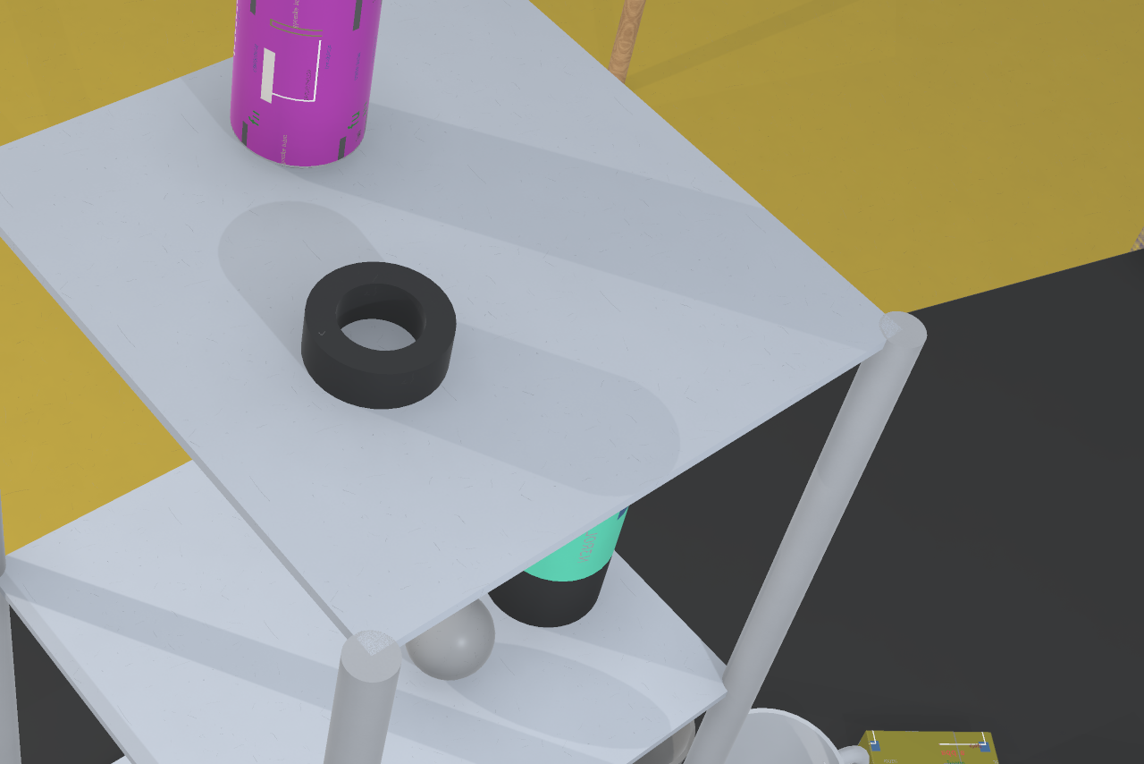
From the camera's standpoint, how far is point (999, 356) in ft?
4.906

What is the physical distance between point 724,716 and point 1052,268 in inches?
71.69

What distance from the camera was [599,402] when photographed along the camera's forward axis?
2.263 ft

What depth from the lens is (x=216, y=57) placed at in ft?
8.568

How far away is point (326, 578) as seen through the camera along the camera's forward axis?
0.619m

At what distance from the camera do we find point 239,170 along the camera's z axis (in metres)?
0.734

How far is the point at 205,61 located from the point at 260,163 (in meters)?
1.935

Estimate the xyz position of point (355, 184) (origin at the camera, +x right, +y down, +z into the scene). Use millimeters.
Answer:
(-84, -77, 740)

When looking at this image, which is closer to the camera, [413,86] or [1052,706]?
[413,86]

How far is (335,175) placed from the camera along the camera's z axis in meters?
0.741

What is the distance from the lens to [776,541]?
4.381ft

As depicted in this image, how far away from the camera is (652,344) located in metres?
0.713

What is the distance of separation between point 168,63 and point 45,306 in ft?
1.552

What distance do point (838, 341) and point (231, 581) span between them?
0.345m

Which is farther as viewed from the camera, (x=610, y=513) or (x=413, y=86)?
(x=413, y=86)

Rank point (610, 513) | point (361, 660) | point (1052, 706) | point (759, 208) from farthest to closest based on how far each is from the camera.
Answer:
point (1052, 706) > point (759, 208) > point (610, 513) > point (361, 660)

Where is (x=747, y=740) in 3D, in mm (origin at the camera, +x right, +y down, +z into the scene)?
(106, 215, 1145)

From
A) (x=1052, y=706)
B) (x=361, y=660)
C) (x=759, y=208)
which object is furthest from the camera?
(x=1052, y=706)

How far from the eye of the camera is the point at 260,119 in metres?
0.721

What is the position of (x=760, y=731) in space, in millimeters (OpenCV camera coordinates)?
(112, 208, 1138)

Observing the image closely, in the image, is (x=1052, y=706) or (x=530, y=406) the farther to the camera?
(x=1052, y=706)

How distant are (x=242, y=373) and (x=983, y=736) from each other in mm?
712

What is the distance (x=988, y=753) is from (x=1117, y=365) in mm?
422
